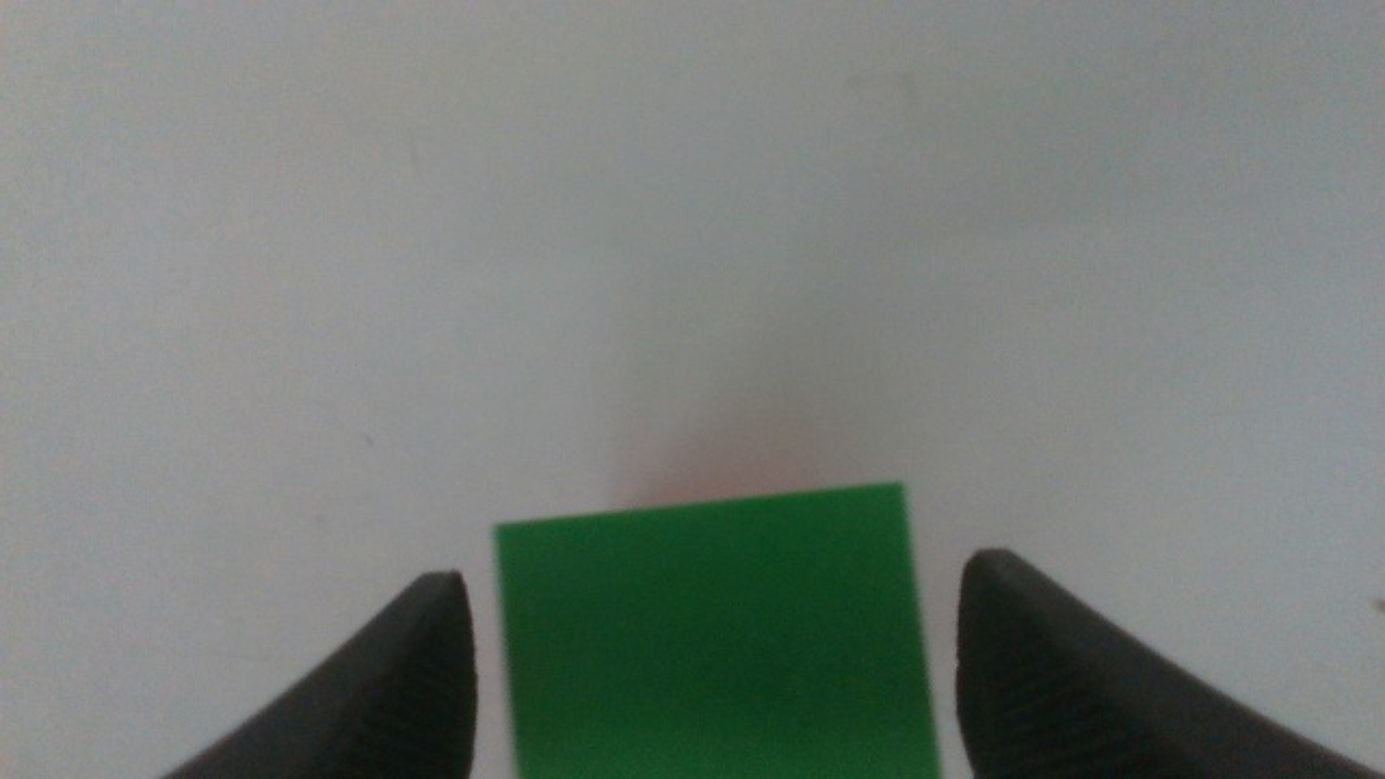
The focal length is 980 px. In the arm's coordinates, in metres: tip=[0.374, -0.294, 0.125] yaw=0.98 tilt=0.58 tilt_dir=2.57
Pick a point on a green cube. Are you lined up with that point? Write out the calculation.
Green cube: at (715, 635)
Going straight down, the gripper lands at: (733, 627)
Gap right in the image ≈ -0.003 m
Gap up in the image ≈ -0.001 m
Image right, in the arm's axes = (cos(yaw), sin(yaw)) = (cos(0.98), sin(0.98)) = (0.557, 0.830)
Image up, in the arm's axes = (-sin(yaw), cos(yaw)) = (-0.830, 0.557)
Move = gap right × image right + gap up × image up = -0.003 × (0.557, 0.830) + (-0.001) × (-0.830, 0.557) = (-0.001, -0.003) m
Target = tip + move = (0.374, -0.294) + (-0.001, -0.003) = (0.373, -0.297) m
Distance to move = √((-0.001)² + (-0.003)²) = 0.003 m
Lined up (within 0.02 m)? 0.003 < 0.02, so yes
